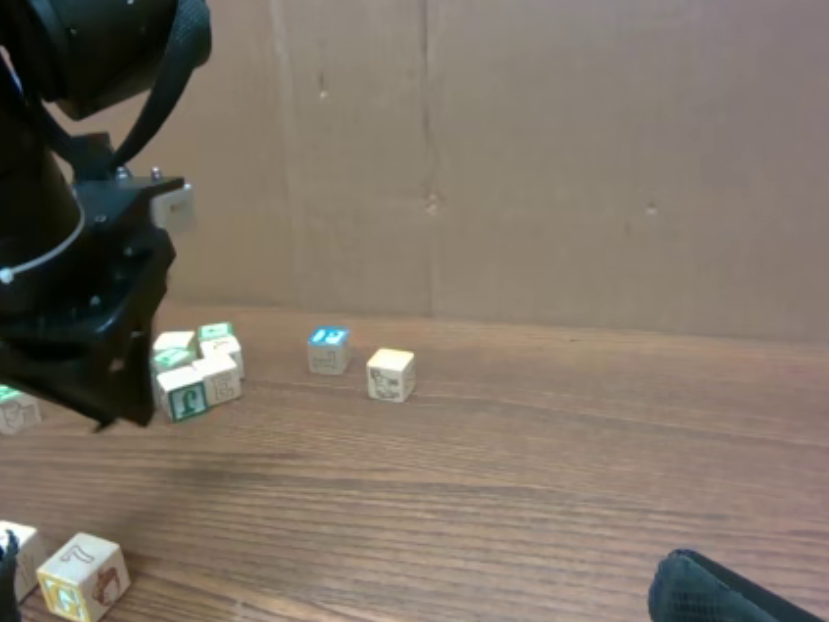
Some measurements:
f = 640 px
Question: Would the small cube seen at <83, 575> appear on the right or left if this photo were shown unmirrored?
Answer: Left.

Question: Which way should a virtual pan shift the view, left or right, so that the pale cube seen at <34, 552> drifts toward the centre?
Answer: Left.

